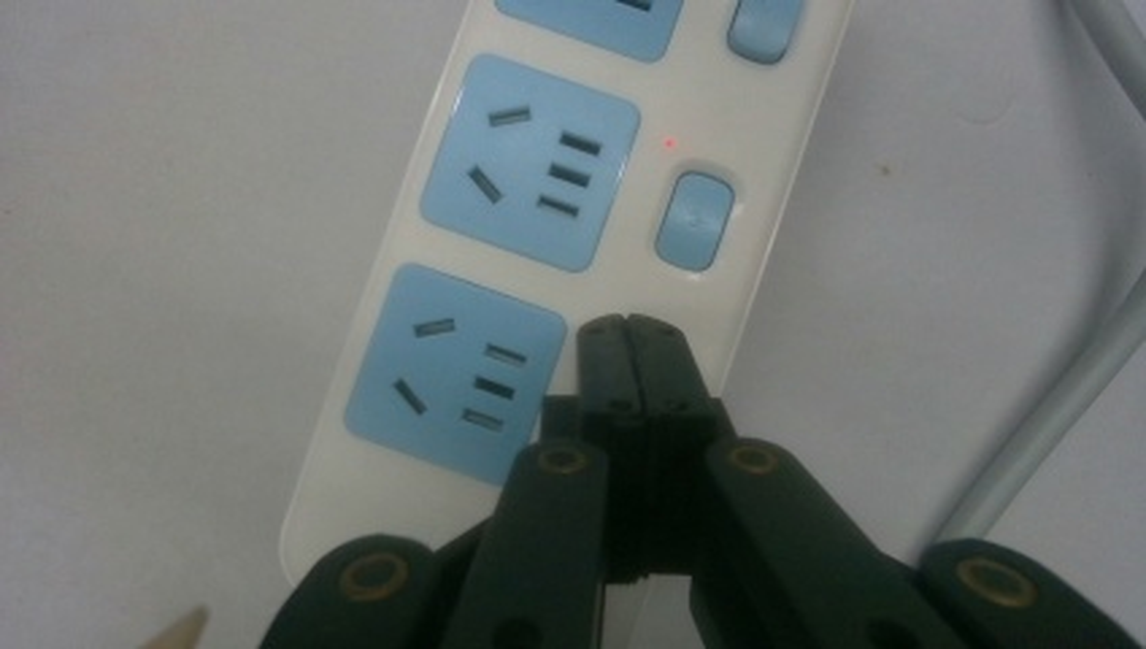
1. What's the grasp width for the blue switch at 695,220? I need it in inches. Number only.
0.4
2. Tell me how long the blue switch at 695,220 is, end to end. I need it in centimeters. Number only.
1.8
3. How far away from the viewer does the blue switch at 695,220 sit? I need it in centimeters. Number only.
11.0
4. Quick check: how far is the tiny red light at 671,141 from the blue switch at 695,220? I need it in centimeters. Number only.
1.6
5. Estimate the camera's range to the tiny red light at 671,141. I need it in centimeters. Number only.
11.0
